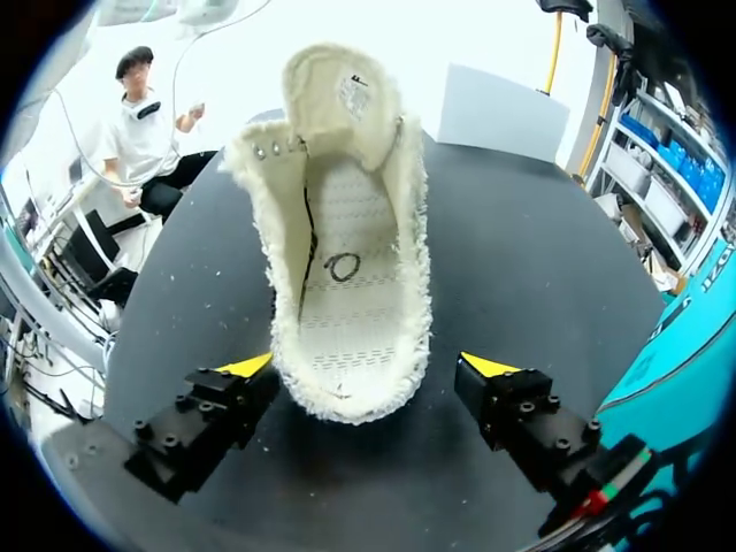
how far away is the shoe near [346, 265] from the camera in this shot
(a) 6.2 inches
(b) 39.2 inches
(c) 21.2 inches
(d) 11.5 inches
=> a
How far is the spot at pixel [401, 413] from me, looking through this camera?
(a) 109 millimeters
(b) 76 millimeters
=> a
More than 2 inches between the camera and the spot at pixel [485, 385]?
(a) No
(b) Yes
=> b
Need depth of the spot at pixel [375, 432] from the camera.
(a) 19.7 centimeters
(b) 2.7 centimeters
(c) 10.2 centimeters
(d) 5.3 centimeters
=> c
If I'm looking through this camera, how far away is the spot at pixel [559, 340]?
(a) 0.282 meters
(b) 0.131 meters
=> b
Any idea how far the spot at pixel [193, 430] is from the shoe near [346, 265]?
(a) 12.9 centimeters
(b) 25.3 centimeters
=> a
